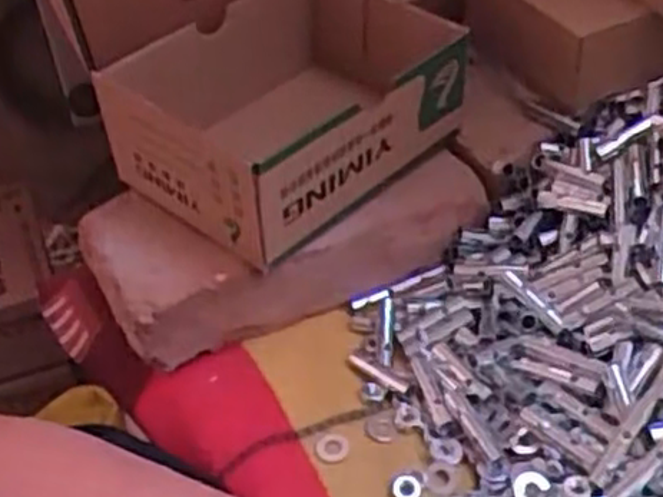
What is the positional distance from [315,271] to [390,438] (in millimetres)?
109

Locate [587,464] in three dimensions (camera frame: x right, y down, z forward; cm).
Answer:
(12.2, 10.3, 44.6)

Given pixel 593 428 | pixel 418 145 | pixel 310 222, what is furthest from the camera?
pixel 418 145

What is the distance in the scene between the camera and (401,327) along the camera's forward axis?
0.543 metres

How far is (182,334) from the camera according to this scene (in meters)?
0.517

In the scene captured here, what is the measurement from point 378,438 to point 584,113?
24.9cm

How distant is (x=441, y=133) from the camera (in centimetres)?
59.0

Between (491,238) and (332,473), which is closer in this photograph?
(332,473)

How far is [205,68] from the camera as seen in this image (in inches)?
23.46

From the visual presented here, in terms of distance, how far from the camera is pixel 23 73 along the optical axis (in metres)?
1.059

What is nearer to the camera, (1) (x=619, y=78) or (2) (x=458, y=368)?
(2) (x=458, y=368)

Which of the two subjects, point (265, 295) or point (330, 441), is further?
point (265, 295)

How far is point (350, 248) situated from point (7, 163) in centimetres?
71.6

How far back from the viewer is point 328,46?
2.085 ft

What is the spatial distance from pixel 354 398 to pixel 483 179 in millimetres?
170

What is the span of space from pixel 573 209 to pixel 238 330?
0.205m

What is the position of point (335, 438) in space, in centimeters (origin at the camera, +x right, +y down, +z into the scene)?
(0.2, 9.7, 48.2)

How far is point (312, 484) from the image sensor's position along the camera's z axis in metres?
0.469

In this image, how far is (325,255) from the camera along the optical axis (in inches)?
21.37

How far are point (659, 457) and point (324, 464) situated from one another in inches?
6.34

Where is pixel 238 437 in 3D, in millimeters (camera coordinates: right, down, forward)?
(-48, 99, 491)

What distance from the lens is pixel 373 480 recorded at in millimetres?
469

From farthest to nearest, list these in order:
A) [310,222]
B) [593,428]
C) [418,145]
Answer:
[418,145] → [310,222] → [593,428]
